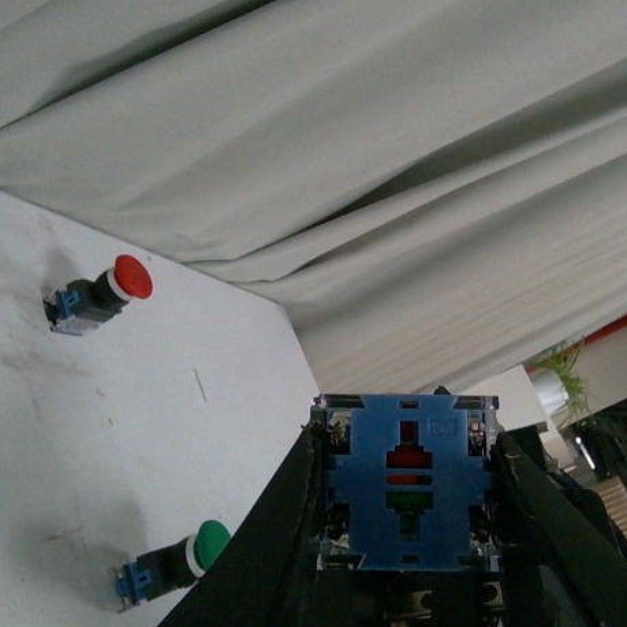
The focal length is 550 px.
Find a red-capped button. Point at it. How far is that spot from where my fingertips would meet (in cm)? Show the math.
Where the fingertips would meet: at (397, 431), depth ≈ 10.2 cm
Red-capped button: at (105, 293), depth ≈ 42.0 cm
Forward = object depth - fingertip depth = 42.0 - 10.2 = 31.8 cm
Right of the fingertips ≈ -19.7 cm
Down from the fingertips ≈ -4.0 cm
Total distance = √(forward² + right² + down²) = √(31.8² + (-19.7)² + (-4.0)²) = 37.6 cm
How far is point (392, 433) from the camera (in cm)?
9.2
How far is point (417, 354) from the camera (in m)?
1.193
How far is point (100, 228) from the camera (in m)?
0.548
